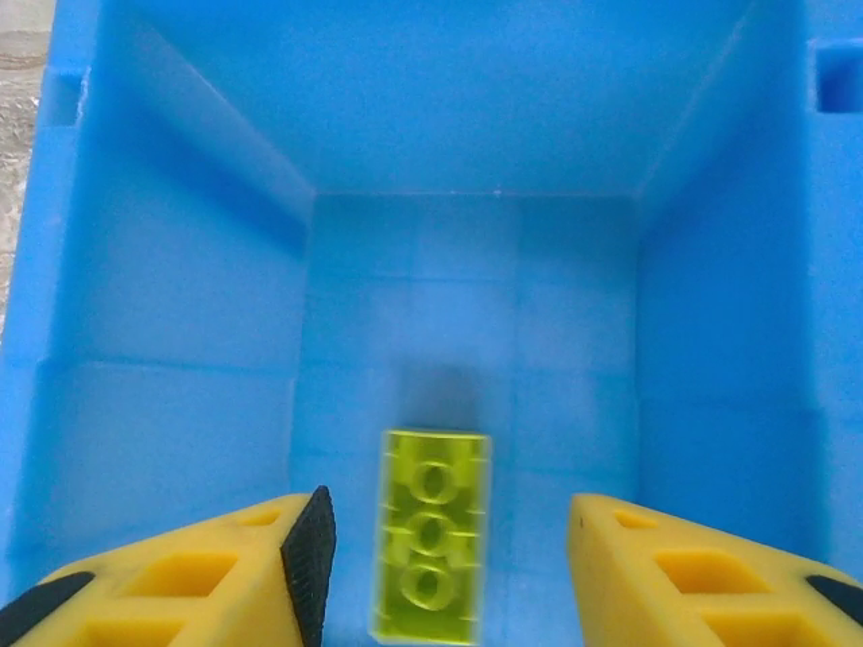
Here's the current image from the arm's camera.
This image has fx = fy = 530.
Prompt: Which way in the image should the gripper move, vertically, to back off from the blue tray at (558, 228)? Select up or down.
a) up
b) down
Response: b) down

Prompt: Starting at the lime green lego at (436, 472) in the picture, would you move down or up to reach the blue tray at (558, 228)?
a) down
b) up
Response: b) up

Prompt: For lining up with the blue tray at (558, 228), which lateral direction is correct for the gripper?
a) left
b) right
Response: b) right

